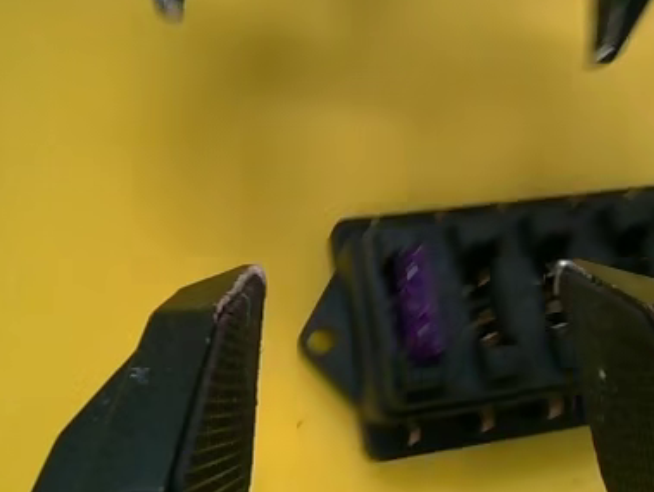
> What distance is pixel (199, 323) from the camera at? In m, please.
About 0.077 m
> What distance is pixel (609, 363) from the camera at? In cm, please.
About 8.5 cm
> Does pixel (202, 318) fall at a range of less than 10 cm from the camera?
Yes
